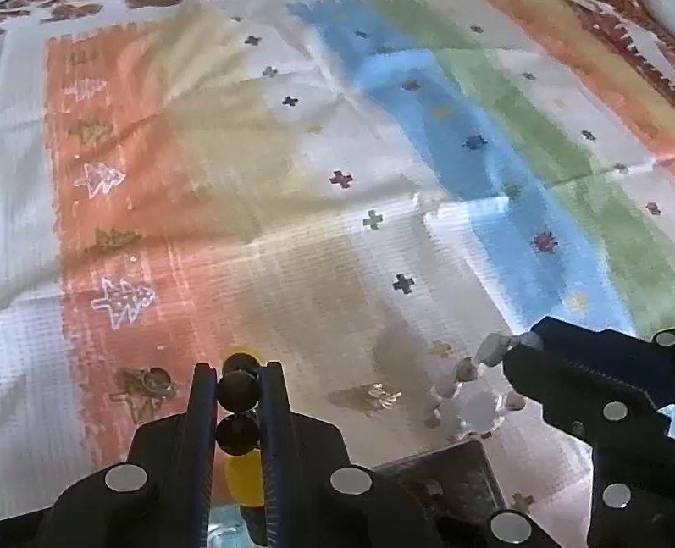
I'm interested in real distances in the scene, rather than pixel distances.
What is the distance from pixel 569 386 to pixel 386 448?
0.18m

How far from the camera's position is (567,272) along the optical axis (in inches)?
15.56

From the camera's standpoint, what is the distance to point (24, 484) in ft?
0.77

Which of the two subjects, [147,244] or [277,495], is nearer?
[277,495]

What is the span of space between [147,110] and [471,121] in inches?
12.17

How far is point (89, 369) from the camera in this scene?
292mm

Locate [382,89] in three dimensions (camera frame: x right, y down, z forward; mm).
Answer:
(51, -187, 511)

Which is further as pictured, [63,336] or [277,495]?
[63,336]

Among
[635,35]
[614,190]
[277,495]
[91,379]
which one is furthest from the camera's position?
[635,35]

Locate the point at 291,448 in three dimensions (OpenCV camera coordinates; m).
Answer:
(-0.007, 0.031, 0.088)

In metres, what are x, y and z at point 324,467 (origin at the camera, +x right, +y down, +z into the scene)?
(-0.001, 0.034, 0.086)

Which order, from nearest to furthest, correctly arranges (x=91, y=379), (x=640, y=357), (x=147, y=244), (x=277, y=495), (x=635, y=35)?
(x=277, y=495) < (x=640, y=357) < (x=91, y=379) < (x=147, y=244) < (x=635, y=35)

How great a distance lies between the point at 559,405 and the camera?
13.7 centimetres

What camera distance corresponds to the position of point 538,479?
11.09 inches

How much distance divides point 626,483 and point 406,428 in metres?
0.21

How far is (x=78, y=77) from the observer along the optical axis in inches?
18.05

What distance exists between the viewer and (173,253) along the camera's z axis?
0.34 m

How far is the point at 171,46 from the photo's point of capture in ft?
1.67

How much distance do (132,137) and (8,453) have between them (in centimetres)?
28.8

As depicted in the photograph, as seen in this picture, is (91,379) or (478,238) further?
(478,238)

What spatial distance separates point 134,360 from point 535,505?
26.2cm

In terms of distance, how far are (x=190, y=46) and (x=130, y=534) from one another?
53.9 cm

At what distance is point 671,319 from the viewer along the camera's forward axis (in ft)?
1.28
